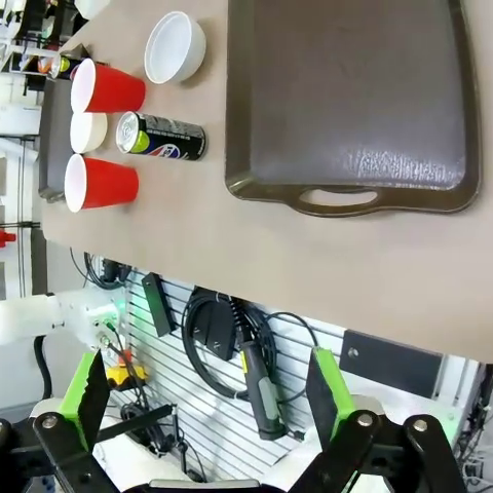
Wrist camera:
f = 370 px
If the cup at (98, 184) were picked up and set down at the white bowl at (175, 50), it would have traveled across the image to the right.
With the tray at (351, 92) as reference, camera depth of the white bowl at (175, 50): farther.
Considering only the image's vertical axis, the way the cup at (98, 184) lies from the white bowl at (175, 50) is down.
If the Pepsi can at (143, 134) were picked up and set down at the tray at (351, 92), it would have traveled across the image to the right.
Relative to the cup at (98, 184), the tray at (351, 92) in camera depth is closer.
